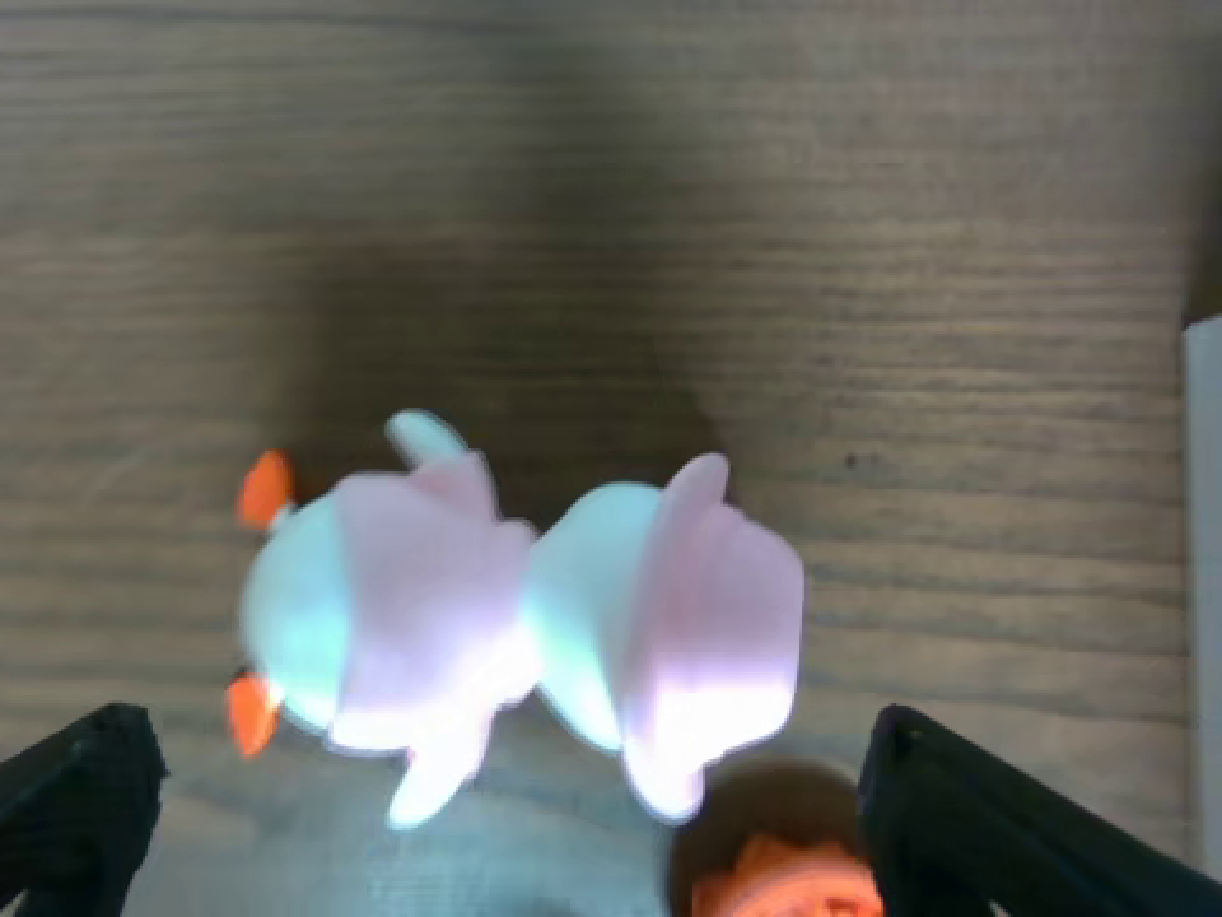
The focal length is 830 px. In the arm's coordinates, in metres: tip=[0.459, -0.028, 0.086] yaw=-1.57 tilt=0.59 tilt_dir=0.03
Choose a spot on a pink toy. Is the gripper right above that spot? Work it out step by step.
Pink toy: pixel (418, 610)
Where the gripper would land: (495, 685)
Gap right in the picture: about -0.013 m
Gap up in the picture: about 0.014 m
Picture right, in the arm's axes = (cos(yaw), sin(yaw)) = (cos(-1.57), sin(-1.57)) = (0.001, -1.000)
Picture up, in the arm's axes = (-sin(yaw), cos(yaw)) = (1.000, 0.001)
Move = gap right * picture right + gap up * picture up = -0.013 * (0.001, -1.000) + 0.014 * (1.000, 0.001) = (0.014, 0.013) m
New position = tip + move = (0.459, -0.028) + (0.014, 0.013) = (0.473, -0.015) m
Distance to move = sqrt(0.014^2 + 0.013^2) = 0.019 m
Lined up (within 0.02 m)? 0.019 < 0.02, so yes
